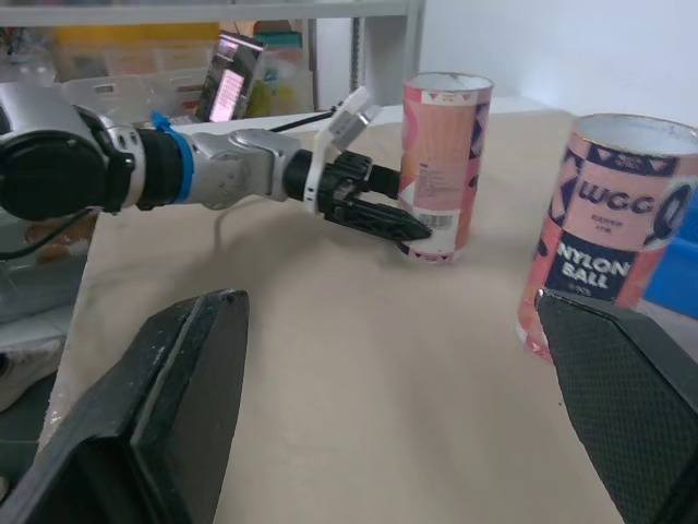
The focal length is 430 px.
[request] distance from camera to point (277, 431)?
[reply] 23.1 cm.
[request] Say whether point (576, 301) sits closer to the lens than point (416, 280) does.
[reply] Yes.
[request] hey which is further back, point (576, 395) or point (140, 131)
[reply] Point (140, 131).
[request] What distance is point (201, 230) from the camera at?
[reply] 40.0 cm.
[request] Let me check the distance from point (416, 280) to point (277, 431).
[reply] 17.2 cm.
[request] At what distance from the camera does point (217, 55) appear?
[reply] 107.0 cm.
